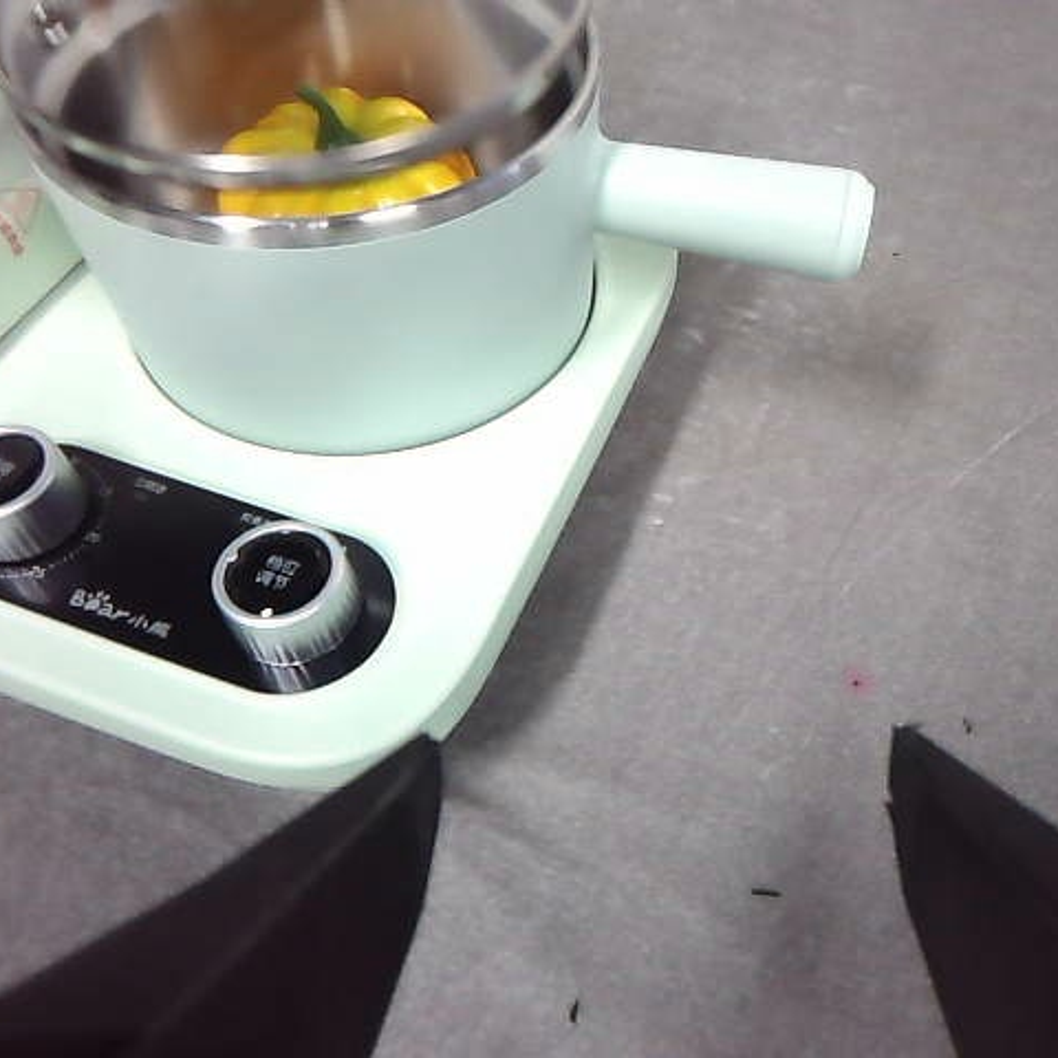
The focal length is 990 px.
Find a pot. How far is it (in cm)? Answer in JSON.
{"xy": [378, 329], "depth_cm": 26.4}
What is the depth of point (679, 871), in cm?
29.4
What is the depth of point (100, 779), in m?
0.297
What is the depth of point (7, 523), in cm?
26.2
